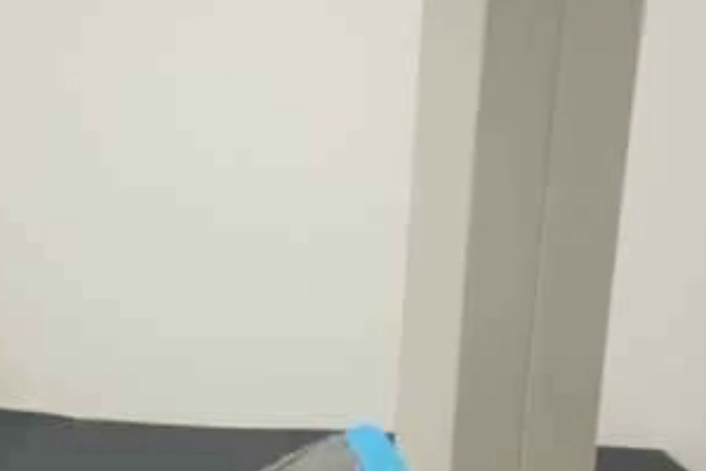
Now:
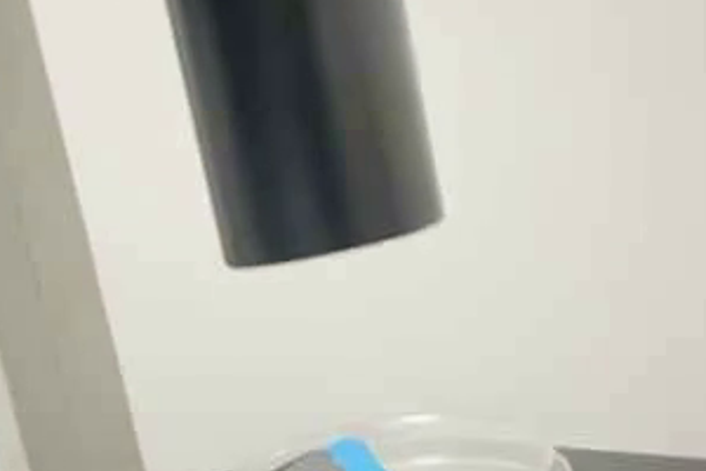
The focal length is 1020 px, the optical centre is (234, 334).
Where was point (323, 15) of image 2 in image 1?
out of view
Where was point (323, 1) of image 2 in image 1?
out of view
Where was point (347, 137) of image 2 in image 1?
out of view
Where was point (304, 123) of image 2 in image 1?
out of view
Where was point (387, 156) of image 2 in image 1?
out of view
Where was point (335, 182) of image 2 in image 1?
out of view
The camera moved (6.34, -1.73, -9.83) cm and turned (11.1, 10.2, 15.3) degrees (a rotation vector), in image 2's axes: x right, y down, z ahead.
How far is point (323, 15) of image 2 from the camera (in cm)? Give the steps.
Match in image 1: out of view, so can't triangulate
Depth: about 18.8 cm
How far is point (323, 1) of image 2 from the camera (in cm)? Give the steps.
Match in image 1: out of view, so can't triangulate
Depth: about 18.8 cm
